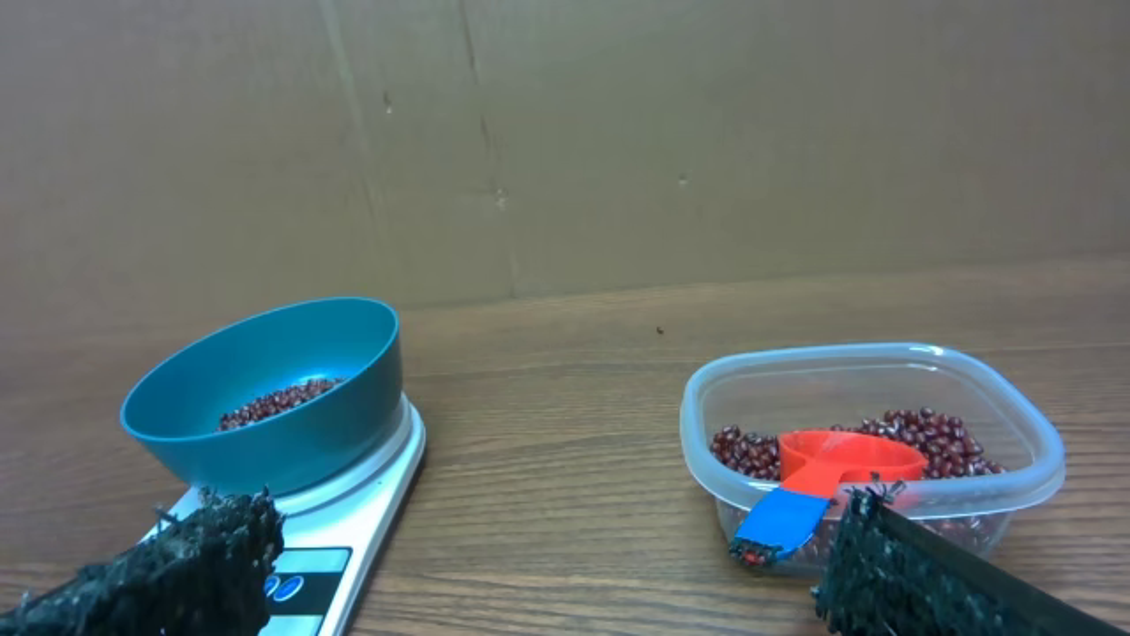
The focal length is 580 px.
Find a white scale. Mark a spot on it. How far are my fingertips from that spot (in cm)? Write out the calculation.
Where the fingertips would meet: at (559, 526), depth ≈ 9.5 cm
White scale: at (339, 513), depth ≈ 34.2 cm
Ahead = object depth − fingertip depth = 34.2 − 9.5 = 24.7 cm
Right of the fingertips ≈ -13.2 cm
Down from the fingertips ≈ 8.4 cm
Distance = √(ahead² + right² + down²) = √(24.7² + (-13.2)² + 8.4²) = 29.2 cm
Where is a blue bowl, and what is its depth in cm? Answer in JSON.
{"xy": [320, 338], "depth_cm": 44.1}
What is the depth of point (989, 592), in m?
0.063
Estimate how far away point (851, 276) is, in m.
0.577
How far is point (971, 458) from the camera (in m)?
0.283
